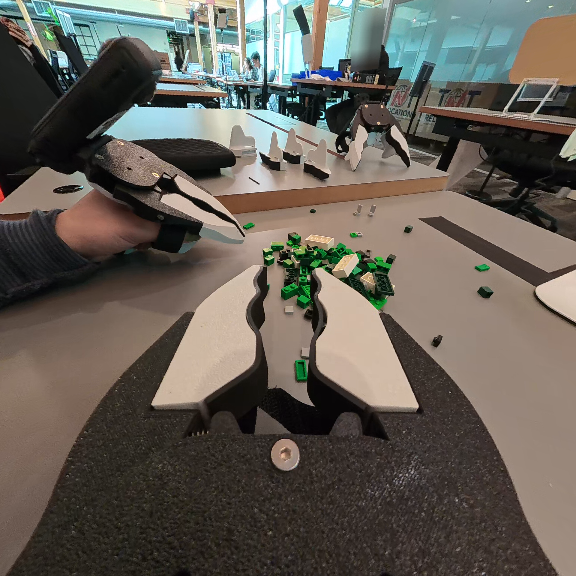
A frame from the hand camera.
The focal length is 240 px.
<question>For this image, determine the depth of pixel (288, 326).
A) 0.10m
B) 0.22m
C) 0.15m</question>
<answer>B</answer>
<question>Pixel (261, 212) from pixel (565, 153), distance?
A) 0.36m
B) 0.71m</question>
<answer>A</answer>
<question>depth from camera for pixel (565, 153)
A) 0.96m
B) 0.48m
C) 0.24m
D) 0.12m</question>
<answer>C</answer>
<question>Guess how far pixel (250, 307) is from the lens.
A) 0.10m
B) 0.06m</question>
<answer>A</answer>
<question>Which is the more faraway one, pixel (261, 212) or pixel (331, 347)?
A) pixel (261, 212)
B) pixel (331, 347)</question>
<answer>A</answer>
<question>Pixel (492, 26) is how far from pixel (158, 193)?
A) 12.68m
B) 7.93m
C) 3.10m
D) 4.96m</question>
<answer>D</answer>
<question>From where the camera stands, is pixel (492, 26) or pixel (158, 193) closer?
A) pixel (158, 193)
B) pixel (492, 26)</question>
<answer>A</answer>
